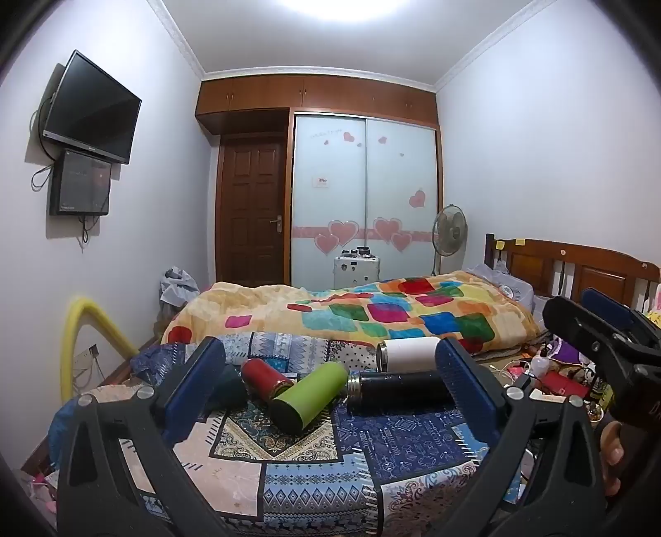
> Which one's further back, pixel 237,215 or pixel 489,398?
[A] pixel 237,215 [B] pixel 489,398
A
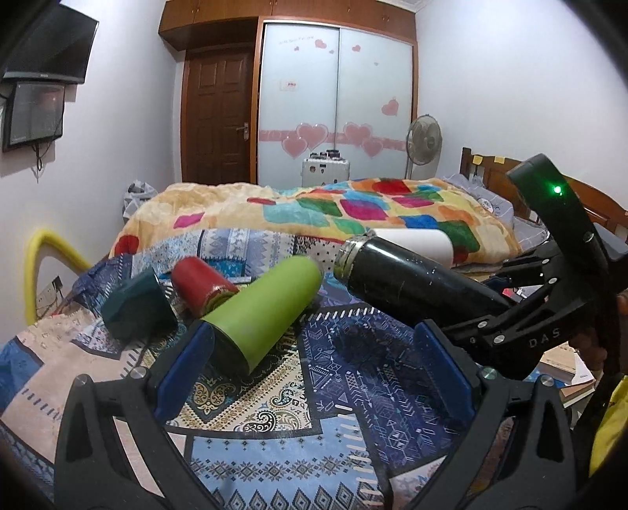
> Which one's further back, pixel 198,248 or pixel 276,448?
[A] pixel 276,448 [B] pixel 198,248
B
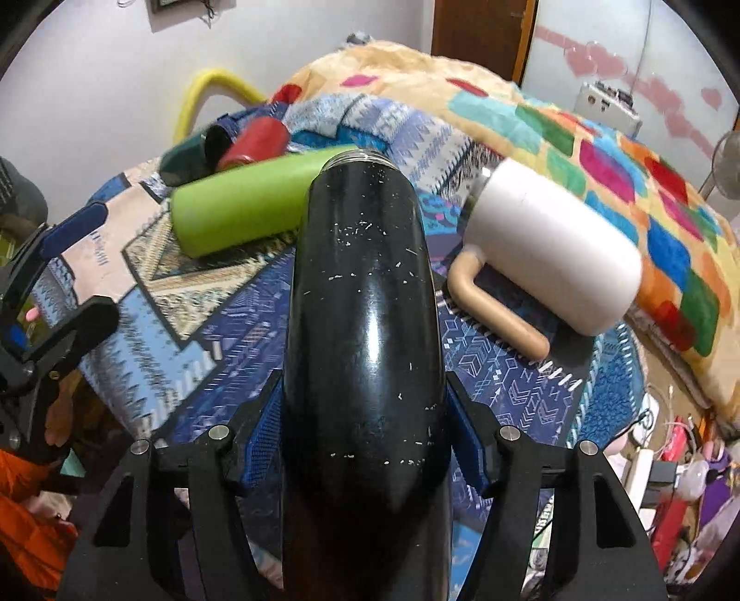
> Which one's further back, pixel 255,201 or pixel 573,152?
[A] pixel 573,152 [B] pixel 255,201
A
